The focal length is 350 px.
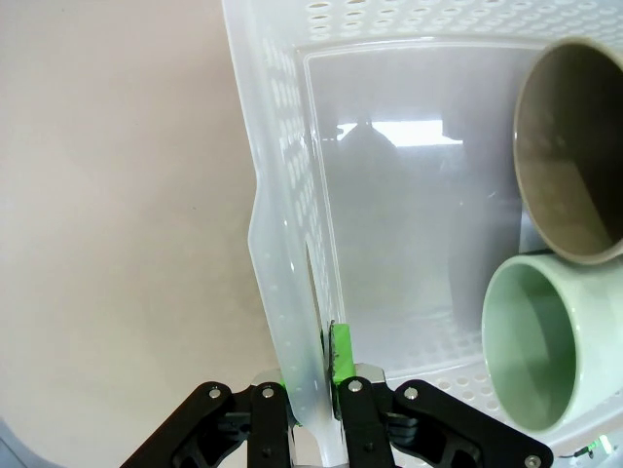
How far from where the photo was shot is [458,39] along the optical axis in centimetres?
14.5

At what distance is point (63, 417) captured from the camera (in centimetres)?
22.1

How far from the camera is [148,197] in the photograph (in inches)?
6.54

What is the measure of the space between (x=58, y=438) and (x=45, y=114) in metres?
0.276

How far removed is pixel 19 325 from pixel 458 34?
32.2cm

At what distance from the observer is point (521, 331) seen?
17.2cm

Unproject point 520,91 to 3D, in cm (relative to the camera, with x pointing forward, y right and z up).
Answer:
(14.5, 11.0, 7.6)

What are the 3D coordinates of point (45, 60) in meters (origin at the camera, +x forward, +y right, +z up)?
(0.137, -0.140, 0.098)

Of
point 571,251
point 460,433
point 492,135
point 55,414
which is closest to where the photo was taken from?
point 460,433

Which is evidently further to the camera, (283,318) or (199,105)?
(199,105)

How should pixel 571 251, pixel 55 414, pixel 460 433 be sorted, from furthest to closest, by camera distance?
pixel 55 414
pixel 571 251
pixel 460 433

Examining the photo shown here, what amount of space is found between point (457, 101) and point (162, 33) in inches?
5.89

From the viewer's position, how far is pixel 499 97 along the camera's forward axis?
15.6cm

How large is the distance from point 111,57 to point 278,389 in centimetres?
16.8

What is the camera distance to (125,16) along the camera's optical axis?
0.135 metres

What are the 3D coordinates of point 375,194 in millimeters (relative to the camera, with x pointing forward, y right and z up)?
(173, 36, 24)

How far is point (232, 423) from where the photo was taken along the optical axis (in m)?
0.096

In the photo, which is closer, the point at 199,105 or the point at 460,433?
the point at 460,433

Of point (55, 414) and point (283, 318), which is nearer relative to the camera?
point (283, 318)

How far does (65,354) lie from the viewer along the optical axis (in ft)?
0.645

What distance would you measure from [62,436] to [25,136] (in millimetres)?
255

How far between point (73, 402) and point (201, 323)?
0.145m

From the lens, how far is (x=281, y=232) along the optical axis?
9.1cm
